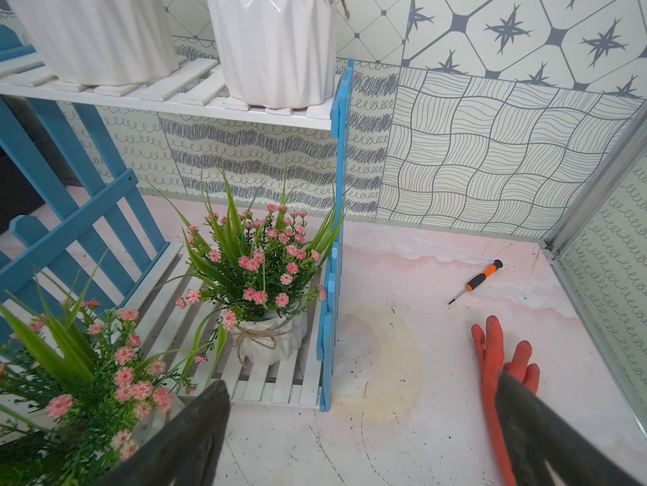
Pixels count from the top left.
Does the orange glove lie on the left-hand or right-hand side of the gripper?
right
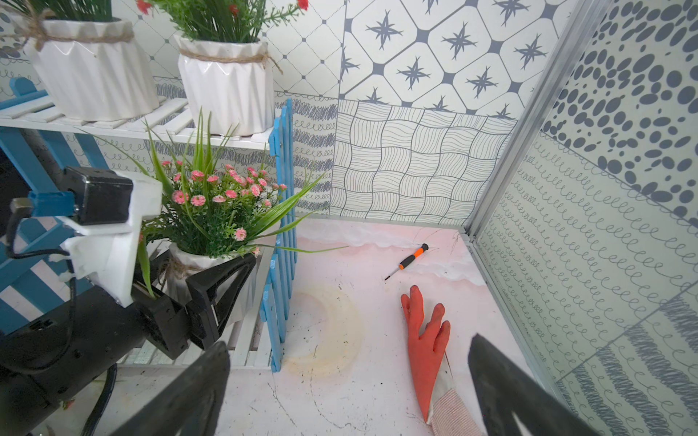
Does the orange glove lie on the left-hand or right-hand side of the gripper?
right
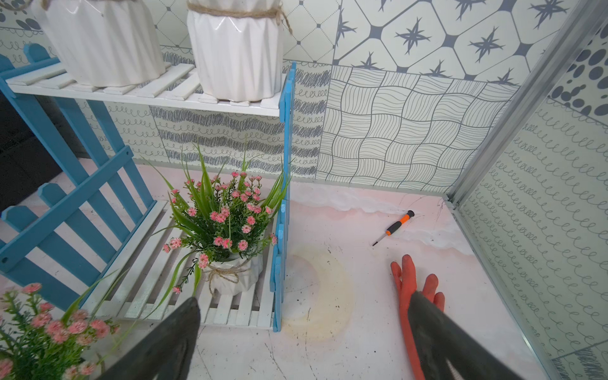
Does the blue-framed white slatted rack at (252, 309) lie on the left-hand or right-hand side of the gripper?
left
